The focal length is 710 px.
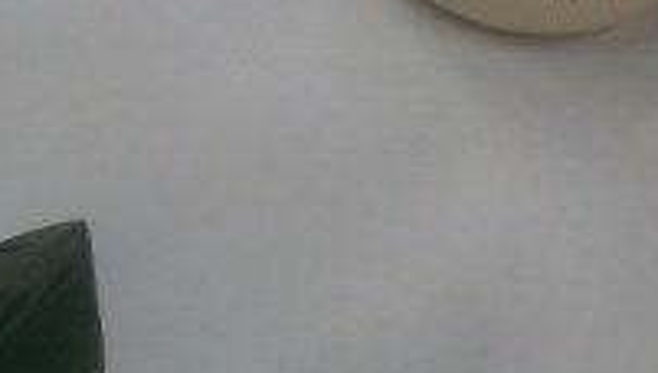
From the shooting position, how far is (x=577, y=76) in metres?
0.21

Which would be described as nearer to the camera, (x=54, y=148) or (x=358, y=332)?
(x=358, y=332)

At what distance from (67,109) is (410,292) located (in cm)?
10.3

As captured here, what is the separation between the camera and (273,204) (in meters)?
0.17

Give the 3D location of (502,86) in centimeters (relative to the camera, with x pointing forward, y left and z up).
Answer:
(20.4, -5.0, 2.9)

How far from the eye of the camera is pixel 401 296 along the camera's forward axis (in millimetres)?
157

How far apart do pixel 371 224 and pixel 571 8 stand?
0.09m

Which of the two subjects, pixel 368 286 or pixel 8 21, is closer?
pixel 368 286

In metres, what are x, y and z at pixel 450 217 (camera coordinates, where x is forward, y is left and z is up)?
(0.172, -0.030, -0.008)

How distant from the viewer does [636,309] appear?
6.19 inches

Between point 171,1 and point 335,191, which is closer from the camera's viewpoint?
point 335,191

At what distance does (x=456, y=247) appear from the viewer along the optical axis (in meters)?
0.17

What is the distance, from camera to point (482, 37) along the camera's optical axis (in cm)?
21.8

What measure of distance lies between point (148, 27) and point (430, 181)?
3.85 inches

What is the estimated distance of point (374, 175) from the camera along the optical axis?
17.9 centimetres

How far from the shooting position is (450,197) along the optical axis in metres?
0.18

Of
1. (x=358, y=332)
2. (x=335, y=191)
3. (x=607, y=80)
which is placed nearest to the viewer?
(x=358, y=332)

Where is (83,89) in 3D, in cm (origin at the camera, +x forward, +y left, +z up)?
(19.5, 6.7, 2.6)

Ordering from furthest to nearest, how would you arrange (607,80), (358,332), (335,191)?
(607,80), (335,191), (358,332)

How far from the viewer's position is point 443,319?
15.3 centimetres

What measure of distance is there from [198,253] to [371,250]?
40 millimetres

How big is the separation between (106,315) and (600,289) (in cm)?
11.0

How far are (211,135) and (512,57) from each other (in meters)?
0.09
